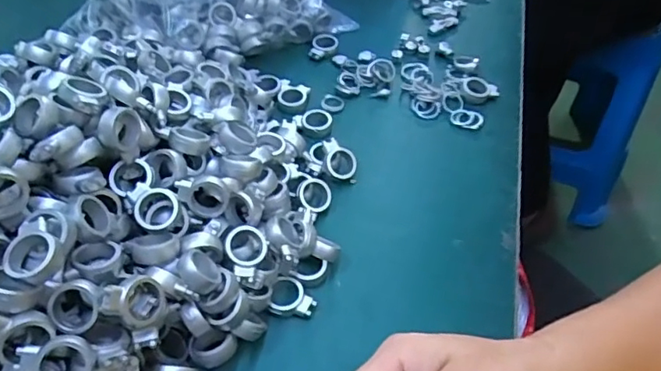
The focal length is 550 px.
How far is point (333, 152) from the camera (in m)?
0.433
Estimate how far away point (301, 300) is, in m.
0.358
